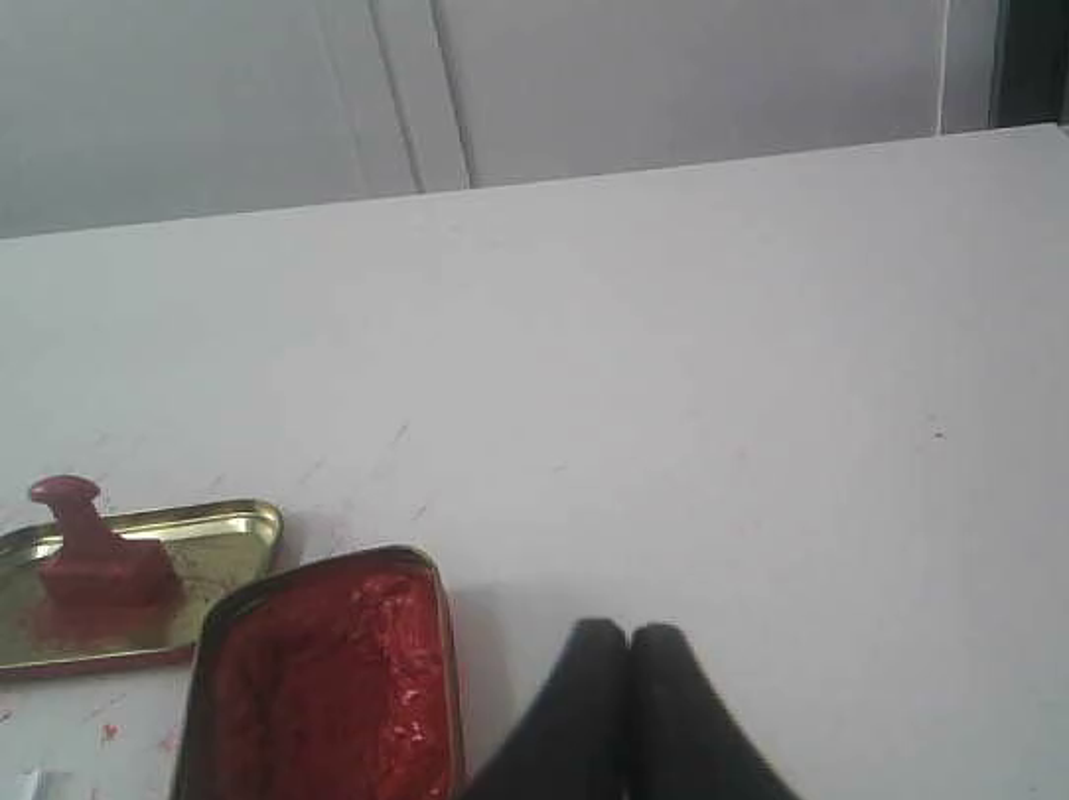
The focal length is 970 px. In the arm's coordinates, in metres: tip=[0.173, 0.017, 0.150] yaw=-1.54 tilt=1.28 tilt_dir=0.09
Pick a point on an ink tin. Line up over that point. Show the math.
Ink tin: at (314, 730)
Going straight down, the gripper lands: below the picture
Offset right in the picture ≈ -0.130 m
Offset up in the picture ≈ 0.121 m
Picture right, in the arm's axes = (cos(yaw), sin(yaw)) = (cos(-1.54), sin(-1.54)) = (0.031, -1.000)
Picture up, in the arm's axes = (-sin(yaw), cos(yaw)) = (1.000, 0.031)
Move = offset right * picture right + offset up * picture up = -0.130 * (0.031, -1.000) + 0.121 * (1.000, 0.031) = (0.117, 0.134) m
New position = tip + move = (0.173, 0.017) + (0.117, 0.134) = (0.290, 0.151) m
Length of the move = sqrt(0.117^2 + 0.134^2) = 0.178 m
Lined up before the move (within 0.02 m)? 0.178 >= 0.02, so no
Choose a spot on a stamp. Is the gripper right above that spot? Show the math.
Stamp: at (97, 560)
Going straight down, the gripper lands: below the picture
Offset right in the picture ≈ -0.243 m
Offset up in the picture ≈ 0.211 m
Picture right, in the arm's axes = (cos(yaw), sin(yaw)) = (cos(-1.54), sin(-1.54)) = (0.031, -1.000)
Picture up, in the arm's axes = (-sin(yaw), cos(yaw)) = (1.000, 0.031)
Move = offset right * picture right + offset up * picture up = -0.243 * (0.031, -1.000) + 0.211 * (1.000, 0.031) = (0.203, 0.250) m
New position = tip + move = (0.173, 0.017) + (0.203, 0.250) = (0.376, 0.267) m
Length of the move = sqrt(0.203^2 + 0.250^2) = 0.322 m
Lined up (within 0.02 m)? 0.322 >= 0.02, so no
